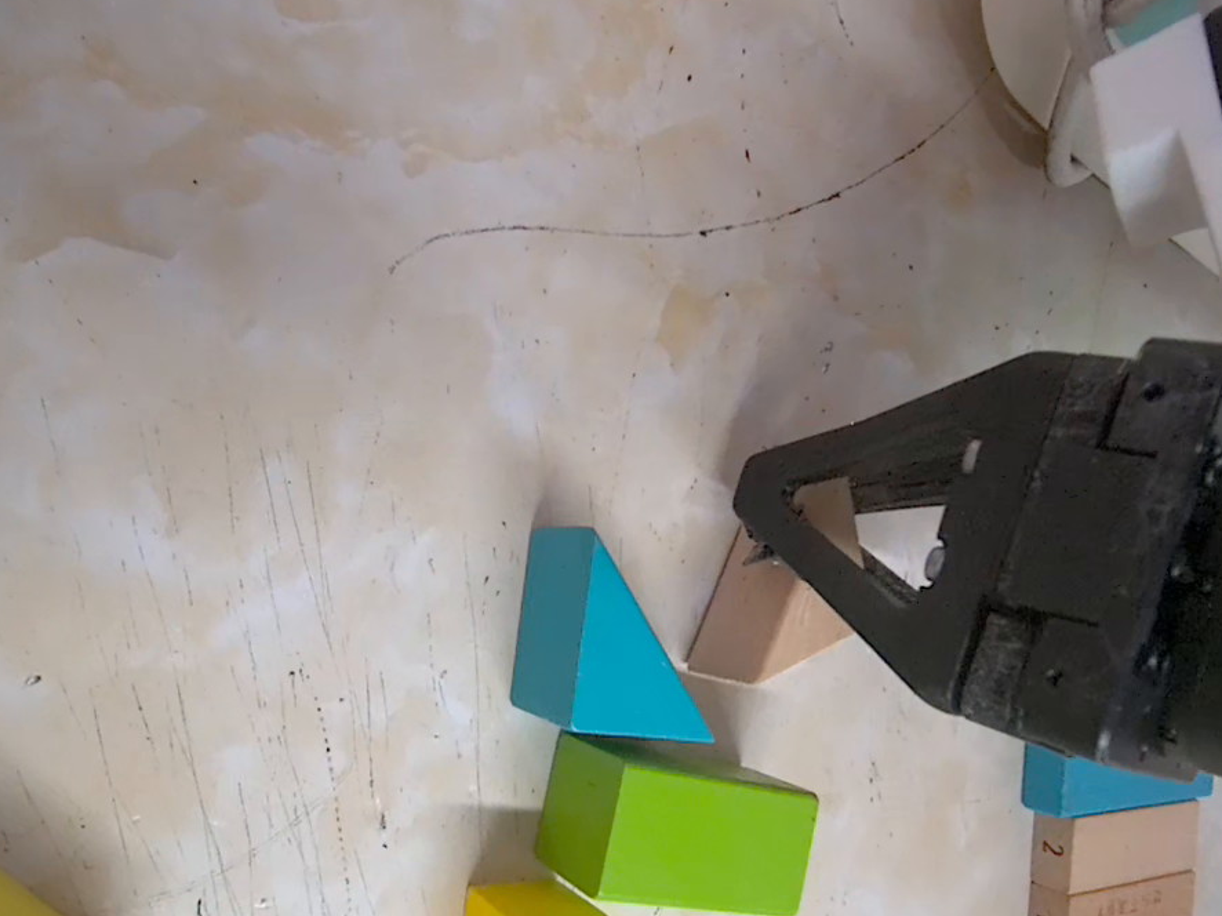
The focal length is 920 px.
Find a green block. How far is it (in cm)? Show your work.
Position in the image: (665, 828)
Opposite edges: (543, 809), (807, 855)
Apparent size = √((807 − 543)² + (855 − 809)²) = 268 px
Physical size ≈ 6.5 cm
Depth = focal length × physical size / apparent size = 920 × 6.5 / 268 = 22.3 cm
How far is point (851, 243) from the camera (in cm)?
26.2
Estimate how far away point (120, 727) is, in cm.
18.0
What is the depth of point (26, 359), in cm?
16.9
